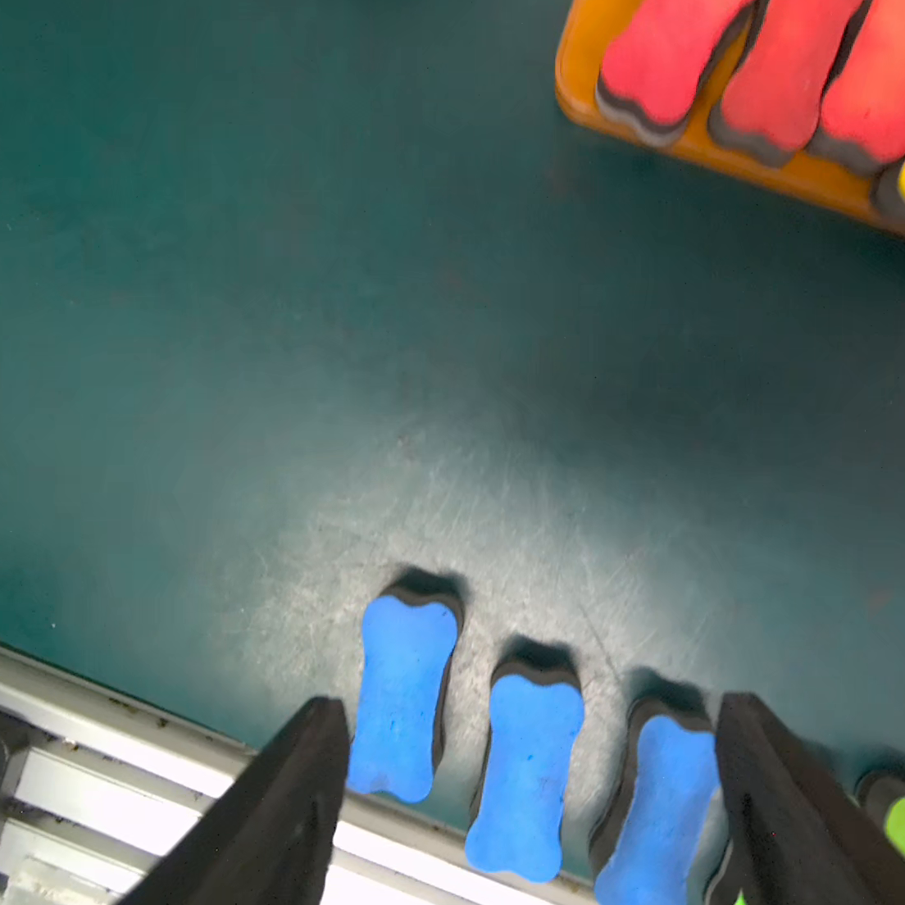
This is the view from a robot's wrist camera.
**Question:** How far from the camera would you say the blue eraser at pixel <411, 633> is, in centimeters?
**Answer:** 21.7

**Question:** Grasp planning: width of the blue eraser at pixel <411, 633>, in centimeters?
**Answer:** 3.2

